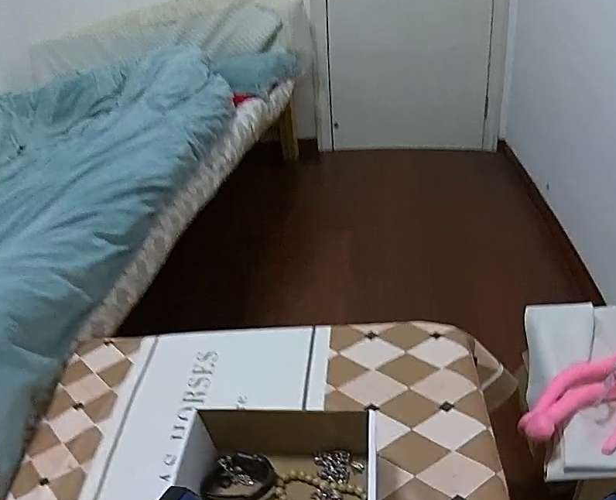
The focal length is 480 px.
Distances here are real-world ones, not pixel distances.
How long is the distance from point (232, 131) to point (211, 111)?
0.438 ft

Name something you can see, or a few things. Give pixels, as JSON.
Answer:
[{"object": "bead bracelet", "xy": [326, 497]}, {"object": "black band", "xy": [241, 488]}, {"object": "box", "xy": [374, 480]}]

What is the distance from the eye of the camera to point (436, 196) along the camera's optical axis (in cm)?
193.9

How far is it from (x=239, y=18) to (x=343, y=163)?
88.9 cm

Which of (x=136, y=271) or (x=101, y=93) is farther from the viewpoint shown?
(x=101, y=93)

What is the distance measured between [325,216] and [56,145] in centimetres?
104.7

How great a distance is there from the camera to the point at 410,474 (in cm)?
41.5

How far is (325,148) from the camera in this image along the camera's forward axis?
2.48 metres

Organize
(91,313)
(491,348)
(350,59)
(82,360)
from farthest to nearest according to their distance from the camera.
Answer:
1. (350,59)
2. (491,348)
3. (91,313)
4. (82,360)

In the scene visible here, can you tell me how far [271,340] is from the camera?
61.0 centimetres

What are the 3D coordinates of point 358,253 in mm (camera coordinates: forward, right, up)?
(1614, 170, -12)

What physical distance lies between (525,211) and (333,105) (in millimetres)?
1093

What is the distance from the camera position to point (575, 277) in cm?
135.4

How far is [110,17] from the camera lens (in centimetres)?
215.5

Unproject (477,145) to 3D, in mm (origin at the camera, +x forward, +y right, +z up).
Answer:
(2355, 854, 572)

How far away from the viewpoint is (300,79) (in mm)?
2228

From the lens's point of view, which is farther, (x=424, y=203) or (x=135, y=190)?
(x=424, y=203)

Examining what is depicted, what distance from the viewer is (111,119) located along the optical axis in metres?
1.46
